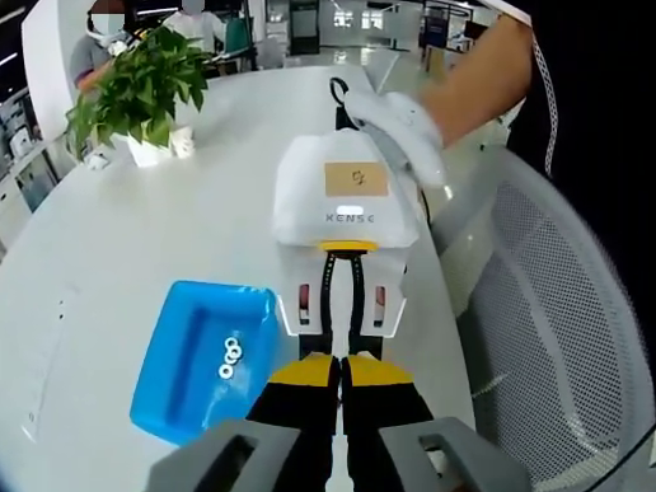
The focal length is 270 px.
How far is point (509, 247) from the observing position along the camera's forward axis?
27.4cm

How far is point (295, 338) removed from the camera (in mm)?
275

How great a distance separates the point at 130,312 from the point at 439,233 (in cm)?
46.4

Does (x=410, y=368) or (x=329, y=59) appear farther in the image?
(x=329, y=59)

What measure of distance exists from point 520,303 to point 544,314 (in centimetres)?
3.8

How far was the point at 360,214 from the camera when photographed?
102 mm

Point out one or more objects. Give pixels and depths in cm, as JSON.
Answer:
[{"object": "washers", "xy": [232, 356], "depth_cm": 25.2}]

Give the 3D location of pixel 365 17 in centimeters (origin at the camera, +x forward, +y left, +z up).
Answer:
(401.3, -72.7, 471.7)

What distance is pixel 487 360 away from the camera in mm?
250

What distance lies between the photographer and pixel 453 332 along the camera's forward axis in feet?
0.88

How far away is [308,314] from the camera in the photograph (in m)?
0.17

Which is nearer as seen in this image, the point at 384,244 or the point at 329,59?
the point at 384,244

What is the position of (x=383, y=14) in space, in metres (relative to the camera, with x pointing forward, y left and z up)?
(3.914, -1.093, 4.757)

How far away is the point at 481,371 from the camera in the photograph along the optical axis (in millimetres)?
251

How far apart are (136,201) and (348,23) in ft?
19.31

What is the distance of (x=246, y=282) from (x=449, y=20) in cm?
633.6

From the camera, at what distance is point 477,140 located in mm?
2256

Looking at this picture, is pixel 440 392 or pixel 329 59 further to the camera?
pixel 329 59
